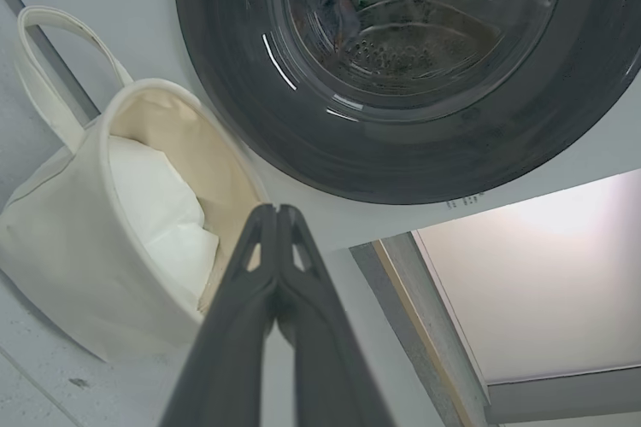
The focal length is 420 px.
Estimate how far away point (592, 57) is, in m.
0.398
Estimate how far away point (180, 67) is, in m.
0.557
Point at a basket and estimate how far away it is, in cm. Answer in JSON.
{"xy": [60, 248], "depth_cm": 40.4}
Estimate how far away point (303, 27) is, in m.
0.509
